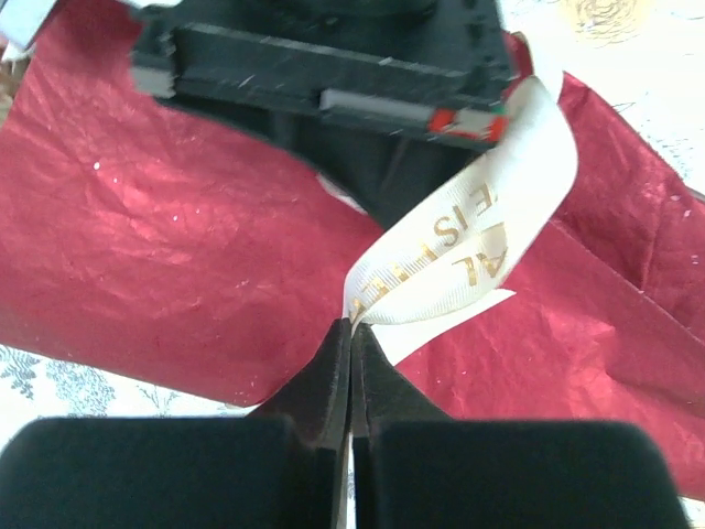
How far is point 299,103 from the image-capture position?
0.403ft

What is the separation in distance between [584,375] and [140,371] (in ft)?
0.703

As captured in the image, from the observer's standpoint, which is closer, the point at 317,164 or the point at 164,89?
the point at 164,89

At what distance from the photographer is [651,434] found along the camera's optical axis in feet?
0.721

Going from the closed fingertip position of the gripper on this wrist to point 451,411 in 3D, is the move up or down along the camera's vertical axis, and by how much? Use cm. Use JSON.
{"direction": "down", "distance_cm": 5.6}

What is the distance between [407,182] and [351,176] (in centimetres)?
2.1

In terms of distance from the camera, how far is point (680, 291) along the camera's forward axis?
0.198 meters

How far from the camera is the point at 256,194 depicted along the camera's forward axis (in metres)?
0.213

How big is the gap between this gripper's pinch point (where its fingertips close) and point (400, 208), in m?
0.061

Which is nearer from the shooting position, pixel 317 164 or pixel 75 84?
pixel 317 164

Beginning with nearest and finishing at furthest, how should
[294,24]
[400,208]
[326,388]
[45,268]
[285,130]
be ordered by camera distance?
1. [326,388]
2. [294,24]
3. [285,130]
4. [400,208]
5. [45,268]

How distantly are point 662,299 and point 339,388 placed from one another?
177mm

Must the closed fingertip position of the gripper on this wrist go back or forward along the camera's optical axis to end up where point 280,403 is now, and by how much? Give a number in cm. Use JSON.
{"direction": "back", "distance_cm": 6.6}

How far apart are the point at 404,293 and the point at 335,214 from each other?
0.089 metres

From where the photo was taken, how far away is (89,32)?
18.6cm

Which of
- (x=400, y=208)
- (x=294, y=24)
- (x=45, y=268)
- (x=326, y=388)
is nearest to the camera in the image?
(x=326, y=388)

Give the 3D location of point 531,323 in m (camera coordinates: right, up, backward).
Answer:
(0.083, -0.027, -0.217)

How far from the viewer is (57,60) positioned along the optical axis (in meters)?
0.188

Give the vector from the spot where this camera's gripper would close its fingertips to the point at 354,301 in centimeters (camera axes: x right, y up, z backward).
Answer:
(0.0, 1.0, 1.0)

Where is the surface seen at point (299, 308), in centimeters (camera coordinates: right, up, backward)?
(-2.6, -2.1, -23.0)

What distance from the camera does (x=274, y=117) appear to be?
14.5cm

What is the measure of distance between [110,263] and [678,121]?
266 millimetres

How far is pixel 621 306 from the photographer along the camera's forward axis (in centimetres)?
19.8

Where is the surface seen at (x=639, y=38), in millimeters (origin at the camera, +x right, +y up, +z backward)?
(130, 103, -212)

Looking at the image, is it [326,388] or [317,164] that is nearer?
[326,388]

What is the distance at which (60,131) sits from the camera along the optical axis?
0.194 m

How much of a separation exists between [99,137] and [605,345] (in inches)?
9.28
